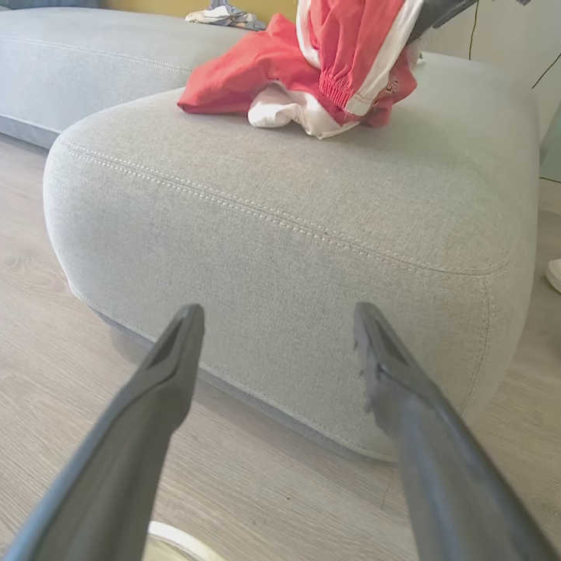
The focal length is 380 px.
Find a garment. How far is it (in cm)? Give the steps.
Pixel: (314, 72)
Endpoints: (195, 68), (411, 68)
Span in the image = 411 − 195 = 216 px
Real span ≈ 22.8 cm
Distance = focal length × real span ÷ span in the image = 380 × 22.8 ÷ 216 = 40.1 cm
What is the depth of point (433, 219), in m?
0.316
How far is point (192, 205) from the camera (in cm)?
36.0
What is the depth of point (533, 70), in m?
1.363
